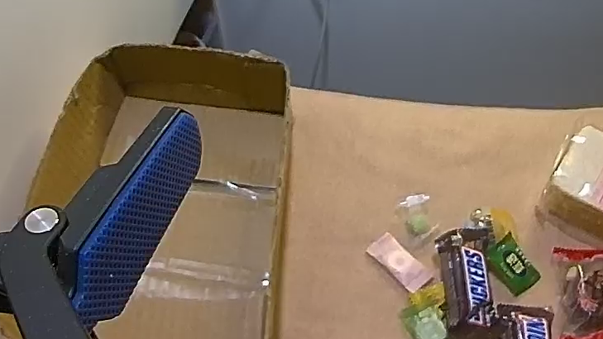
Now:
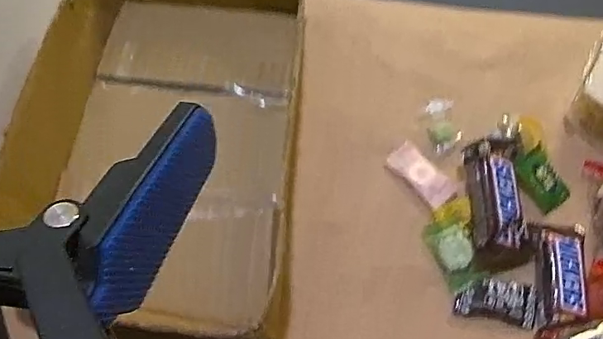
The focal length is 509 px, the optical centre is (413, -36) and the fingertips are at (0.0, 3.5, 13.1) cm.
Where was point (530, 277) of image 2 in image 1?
out of view
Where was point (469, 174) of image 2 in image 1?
[443, 262]
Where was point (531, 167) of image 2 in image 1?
[502, 254]
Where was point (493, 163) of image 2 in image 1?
[464, 252]
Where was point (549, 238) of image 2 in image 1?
[518, 318]
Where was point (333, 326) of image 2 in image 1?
out of view
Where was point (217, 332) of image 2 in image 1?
out of view
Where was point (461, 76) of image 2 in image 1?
[438, 171]
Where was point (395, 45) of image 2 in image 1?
[377, 143]
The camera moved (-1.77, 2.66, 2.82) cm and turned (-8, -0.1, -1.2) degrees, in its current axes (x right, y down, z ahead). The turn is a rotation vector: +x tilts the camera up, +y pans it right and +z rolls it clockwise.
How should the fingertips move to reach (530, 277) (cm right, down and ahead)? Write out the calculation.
Match in image 1: out of view, so can't triangulate
Depth by eye ≈ 25.5 cm
Right of the camera ≈ 6.9 cm
Down from the camera ≈ 18.6 cm
From the fingertips = (right, down, depth) - fingertips = (6.9, 18.6, 25.5) - (0.0, 3.5, 13.1) = (6.9, 15.1, 12.4) cm
Between the fingers? no
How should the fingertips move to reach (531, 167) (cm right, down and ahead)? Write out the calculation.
Match in image 1: (502, 254)
Lens distortion: large, but it has little effect on this depth
With the camera's turn undone = (502, 254) rotated by (8, 0.1, 1.2) degrees = (492, 168)
Disparity in x = 492 - 531 = -39 px
Pixels from centre = 492 - 413 = 79 px
Depth = (focal length × move right - pixels from centre × move ahead) / disparity = (509 × (-1.77) - 79 × 2.82) / (-39) = (-900.93 - 222.78) / (-39) = -1123.71 / (-39) = 28.8 cm
Right of the camera ≈ 7.2 cm
Down from the camera ≈ 12.4 cm
From the fingertips = (right, down, depth) - fingertips = (7.2, 12.4, 28.8) - (0.0, 3.5, 13.1) = (7.2, 8.9, 15.7) cm
Between the fingers? no
